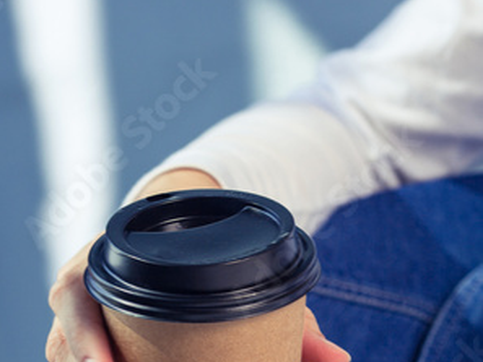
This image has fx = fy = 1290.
**Question:** How much distance separates the camera from the black plastic lid? Report lengths in centimeters.
**Answer:** 49.1 cm

**Question:** Compute the depth of the disposable coffee cup seen at (205, 310) in camera coordinates. Report lengths in centimeters.
**Answer:** 48.3 cm

**Question:** what's the real distance the point at (277, 161) to the black plastic lid seen at (200, 257)
Report lengths in centimeters.
**Answer:** 27.1 cm

